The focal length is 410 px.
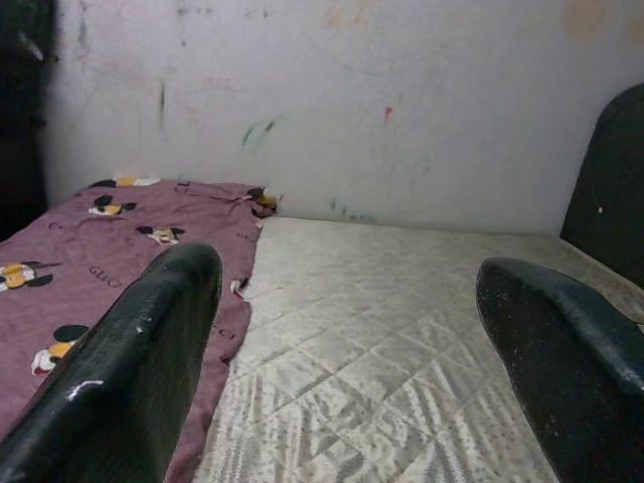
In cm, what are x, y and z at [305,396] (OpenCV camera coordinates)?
(-2.8, 25.2, 64.9)

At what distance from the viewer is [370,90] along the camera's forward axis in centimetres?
130.4

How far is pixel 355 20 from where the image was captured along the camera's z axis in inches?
48.48

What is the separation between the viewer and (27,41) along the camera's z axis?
45.86 inches

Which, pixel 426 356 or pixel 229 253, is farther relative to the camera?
pixel 229 253

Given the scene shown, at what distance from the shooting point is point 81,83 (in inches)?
49.49

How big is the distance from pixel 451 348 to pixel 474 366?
5.9 cm

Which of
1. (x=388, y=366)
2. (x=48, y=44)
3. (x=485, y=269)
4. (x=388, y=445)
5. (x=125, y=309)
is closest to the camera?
(x=125, y=309)

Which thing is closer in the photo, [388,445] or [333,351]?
[388,445]

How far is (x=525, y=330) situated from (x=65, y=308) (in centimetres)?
88.5

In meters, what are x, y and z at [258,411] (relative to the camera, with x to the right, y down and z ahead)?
(-0.098, 0.259, 0.613)

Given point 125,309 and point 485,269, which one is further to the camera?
point 485,269

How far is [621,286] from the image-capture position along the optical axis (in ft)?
3.80

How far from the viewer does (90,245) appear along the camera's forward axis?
1006 millimetres

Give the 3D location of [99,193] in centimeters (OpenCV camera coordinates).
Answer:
(-68.9, -13.8, 125.5)

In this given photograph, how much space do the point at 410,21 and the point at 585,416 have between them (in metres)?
1.38

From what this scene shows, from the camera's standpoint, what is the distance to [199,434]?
1.764ft

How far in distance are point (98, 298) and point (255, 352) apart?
35.0 cm

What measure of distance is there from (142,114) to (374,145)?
0.75 m

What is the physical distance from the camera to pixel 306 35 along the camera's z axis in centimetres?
124.1

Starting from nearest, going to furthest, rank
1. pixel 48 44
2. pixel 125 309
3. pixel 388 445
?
pixel 125 309 → pixel 388 445 → pixel 48 44

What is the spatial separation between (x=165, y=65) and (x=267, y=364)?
100.2 centimetres

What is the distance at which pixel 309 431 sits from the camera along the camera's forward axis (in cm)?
58.7
